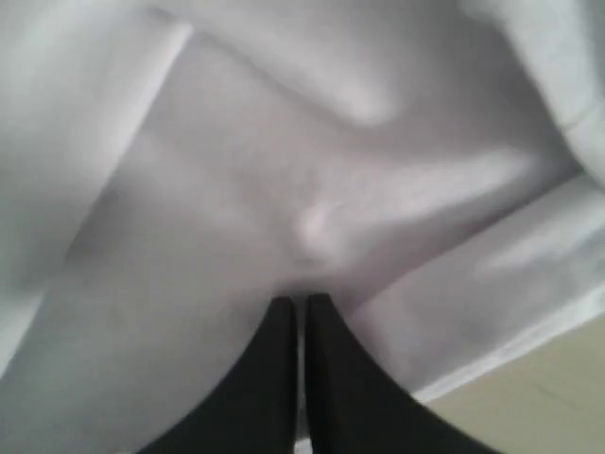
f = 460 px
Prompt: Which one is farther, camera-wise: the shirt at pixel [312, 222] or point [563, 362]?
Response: point [563, 362]

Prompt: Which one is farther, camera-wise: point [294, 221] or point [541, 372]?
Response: point [541, 372]

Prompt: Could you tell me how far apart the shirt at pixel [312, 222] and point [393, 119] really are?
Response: 0.031 metres

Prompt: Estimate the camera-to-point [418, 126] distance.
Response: 0.107 metres

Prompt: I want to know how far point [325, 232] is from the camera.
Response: 0.116 metres

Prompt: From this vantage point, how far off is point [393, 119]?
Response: 0.107 metres

